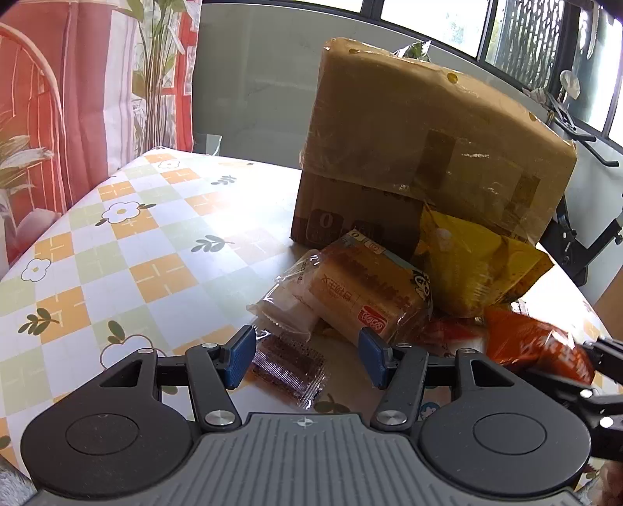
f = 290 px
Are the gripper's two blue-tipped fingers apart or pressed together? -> Apart
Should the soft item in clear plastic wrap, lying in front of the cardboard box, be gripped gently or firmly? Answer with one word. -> Gently
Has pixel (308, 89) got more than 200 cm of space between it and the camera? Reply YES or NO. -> NO
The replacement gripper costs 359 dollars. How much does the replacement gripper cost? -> 359 dollars
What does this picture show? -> A black gripper with blue fingertips reaches toward a cardboard box and several packaged snacks on a table with a checked, floral cloth.
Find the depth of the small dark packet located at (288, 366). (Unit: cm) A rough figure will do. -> approx. 21 cm
